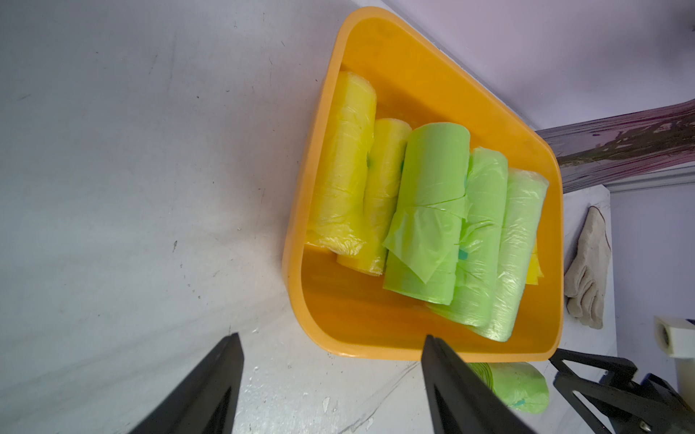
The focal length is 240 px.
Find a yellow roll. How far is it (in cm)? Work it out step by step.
Position in the image: (392, 130)
Edge pixels: (358, 270), (396, 119)
Size in pixels = sqrt((396 - 358)**2 + (270 - 119)**2) = 156 px
Physical size ~ 13.0 cm
Depth = focal length * physical size / size in pixels = 240 * 13.0 / 156 = 20.0 cm
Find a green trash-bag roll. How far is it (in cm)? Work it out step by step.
Position in the image: (421, 241)
Edge pixels: (414, 297), (439, 122)
Size in pixels = sqrt((439 - 414)**2 + (297 - 122)**2) = 177 px
Physical size ~ 12.5 cm
Depth = focal length * physical size / size in pixels = 240 * 12.5 / 177 = 16.9 cm
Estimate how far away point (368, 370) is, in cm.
23.8
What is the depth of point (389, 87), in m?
0.258
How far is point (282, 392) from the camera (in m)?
0.197
